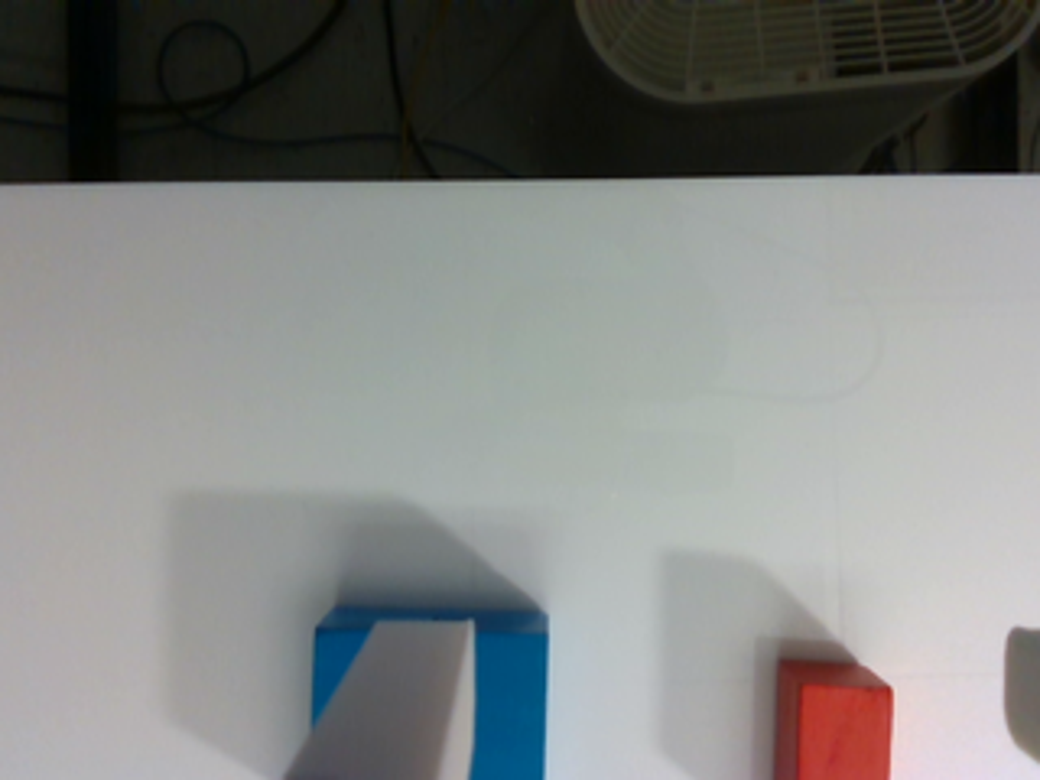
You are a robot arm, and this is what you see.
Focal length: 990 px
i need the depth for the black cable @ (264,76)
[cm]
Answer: Approx. 124.4 cm.
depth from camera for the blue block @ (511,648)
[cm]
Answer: Approx. 29.6 cm.
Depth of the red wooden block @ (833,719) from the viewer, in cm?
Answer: Approx. 29.8 cm.
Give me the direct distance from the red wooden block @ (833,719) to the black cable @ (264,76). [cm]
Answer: Approx. 114.0 cm.
